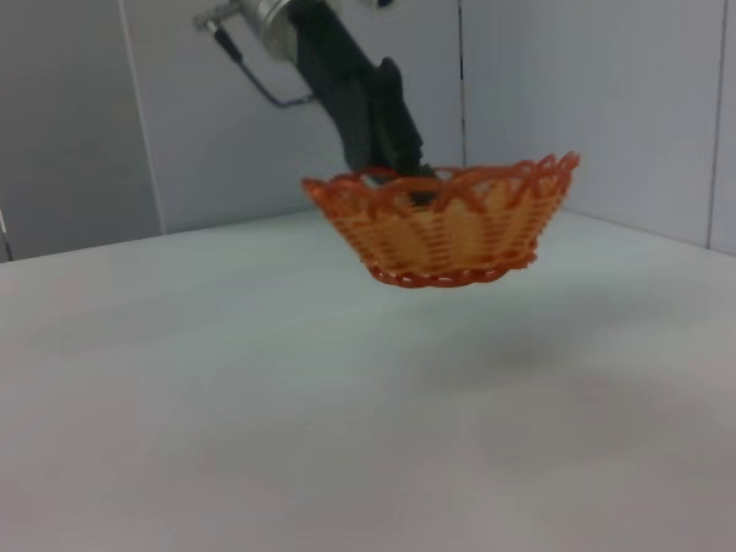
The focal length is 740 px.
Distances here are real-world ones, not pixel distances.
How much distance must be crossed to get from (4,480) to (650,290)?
17.84 inches

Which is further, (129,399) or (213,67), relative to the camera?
(213,67)

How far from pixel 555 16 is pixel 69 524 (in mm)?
689

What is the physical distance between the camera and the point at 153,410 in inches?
17.32

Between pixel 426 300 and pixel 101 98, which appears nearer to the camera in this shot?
pixel 426 300

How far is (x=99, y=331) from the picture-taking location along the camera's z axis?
22.56 inches

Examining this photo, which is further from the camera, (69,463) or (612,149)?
(612,149)

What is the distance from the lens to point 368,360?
484 millimetres

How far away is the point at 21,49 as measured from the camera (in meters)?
1.01

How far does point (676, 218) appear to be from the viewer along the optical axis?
27.24 inches

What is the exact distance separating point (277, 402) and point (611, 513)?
20.1cm

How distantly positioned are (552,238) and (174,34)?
466mm

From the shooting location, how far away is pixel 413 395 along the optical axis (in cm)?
43.2

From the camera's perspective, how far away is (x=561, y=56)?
799mm

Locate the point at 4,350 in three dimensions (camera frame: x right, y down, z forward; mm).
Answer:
(-265, 55, 551)

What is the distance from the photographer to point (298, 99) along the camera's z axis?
35.35 inches

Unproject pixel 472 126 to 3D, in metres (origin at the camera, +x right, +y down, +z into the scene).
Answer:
(0.138, -0.198, 0.981)

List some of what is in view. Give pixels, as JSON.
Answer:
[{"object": "basket", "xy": [443, 222]}]
